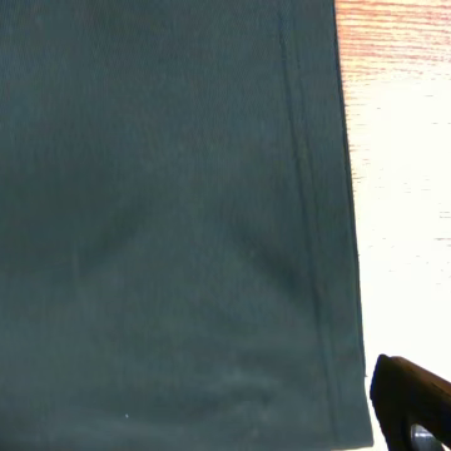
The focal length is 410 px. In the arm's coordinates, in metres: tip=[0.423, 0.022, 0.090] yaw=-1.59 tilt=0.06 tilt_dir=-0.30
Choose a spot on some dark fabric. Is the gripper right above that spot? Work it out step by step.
Dark fabric: pixel (72, 194)
Going straight down, the gripper lands at: (184, 221)
Error right in the image ≈ -0.051 m
Error up in the image ≈ 0.012 m
Image right, in the arm's axes = (cos(yaw), sin(yaw)) = (cos(-1.59), sin(-1.59)) = (-0.019, -1.000)
Image up, in the arm's axes = (-sin(yaw), cos(yaw)) = (1.000, -0.019)
Move = error right × image right + error up × image up = -0.051 × (-0.019, -1.000) + 0.012 × (1.000, -0.019) = (0.013, 0.051) m
New position = tip + move = (0.423, 0.022) + (0.013, 0.051) = (0.436, 0.073) m
Distance to move = √(0.013² + 0.051²) = 0.053 m
Lined up (within 0.02 m)? 0.053 ≥ 0.02, so no
